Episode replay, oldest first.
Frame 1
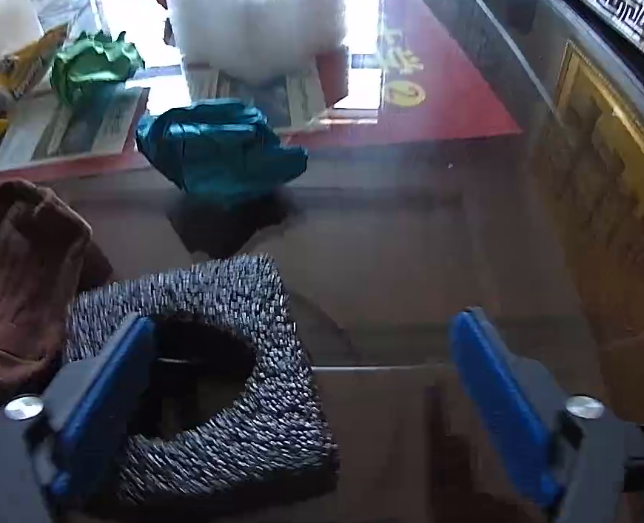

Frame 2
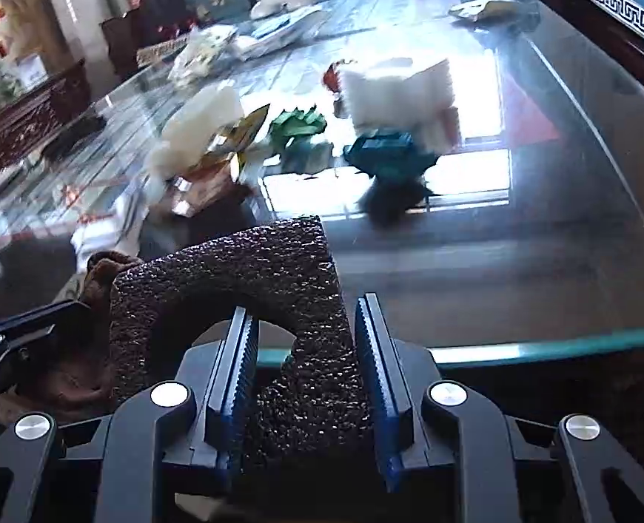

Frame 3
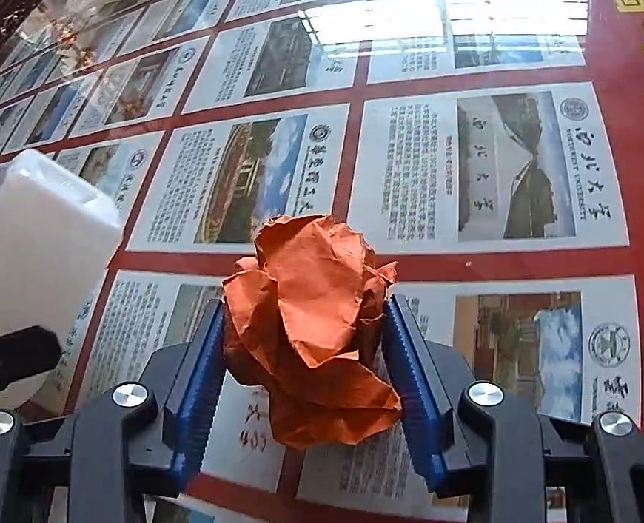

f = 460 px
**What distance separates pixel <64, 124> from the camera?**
approximately 28.0 cm

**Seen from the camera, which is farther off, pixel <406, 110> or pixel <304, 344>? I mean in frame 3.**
pixel <406, 110>

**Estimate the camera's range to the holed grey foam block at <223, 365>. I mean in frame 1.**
approximately 12.4 cm

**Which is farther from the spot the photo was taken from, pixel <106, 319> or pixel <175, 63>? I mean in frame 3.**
pixel <175, 63>

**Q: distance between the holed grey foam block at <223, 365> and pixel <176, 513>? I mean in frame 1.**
approximately 4.4 cm

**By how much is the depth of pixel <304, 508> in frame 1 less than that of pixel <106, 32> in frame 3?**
22.3 cm

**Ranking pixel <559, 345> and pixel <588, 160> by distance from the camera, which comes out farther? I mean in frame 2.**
pixel <588, 160>

